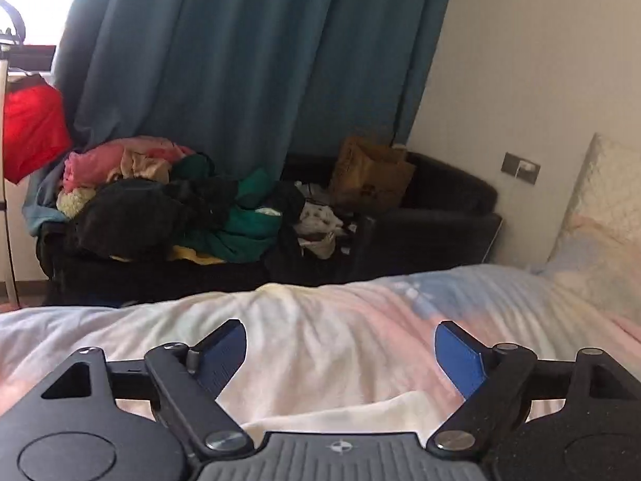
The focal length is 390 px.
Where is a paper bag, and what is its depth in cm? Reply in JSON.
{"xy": [371, 177], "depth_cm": 143.5}
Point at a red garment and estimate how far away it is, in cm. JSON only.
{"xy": [37, 136], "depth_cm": 74.8}
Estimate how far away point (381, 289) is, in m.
0.621
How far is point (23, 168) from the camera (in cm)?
75.3
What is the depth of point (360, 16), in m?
1.427
